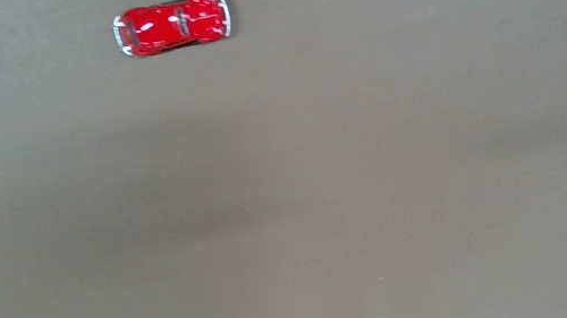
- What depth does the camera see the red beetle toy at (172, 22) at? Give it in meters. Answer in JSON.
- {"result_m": 0.432}
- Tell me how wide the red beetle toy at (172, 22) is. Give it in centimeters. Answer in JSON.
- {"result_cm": 4.1}
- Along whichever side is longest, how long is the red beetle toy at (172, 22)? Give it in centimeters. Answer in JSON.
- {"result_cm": 11.9}
